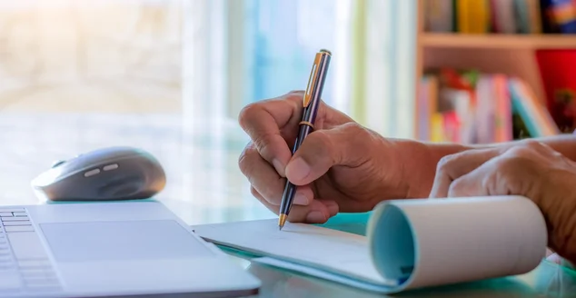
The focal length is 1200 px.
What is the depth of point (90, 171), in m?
0.966
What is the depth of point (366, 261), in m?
0.689
